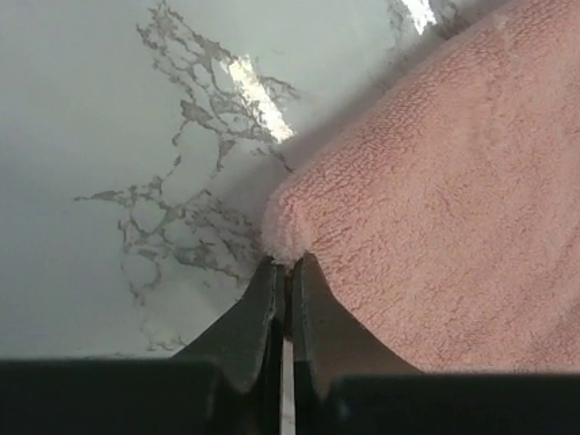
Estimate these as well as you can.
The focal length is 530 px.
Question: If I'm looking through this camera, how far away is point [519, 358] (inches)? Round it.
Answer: ~8 in

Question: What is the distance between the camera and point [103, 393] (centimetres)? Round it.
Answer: ~3 cm

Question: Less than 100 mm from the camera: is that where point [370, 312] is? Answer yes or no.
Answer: No

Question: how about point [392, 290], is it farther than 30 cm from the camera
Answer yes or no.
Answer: No

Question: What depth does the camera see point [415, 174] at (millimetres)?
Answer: ~167 mm

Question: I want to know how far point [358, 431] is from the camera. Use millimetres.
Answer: ~33 mm

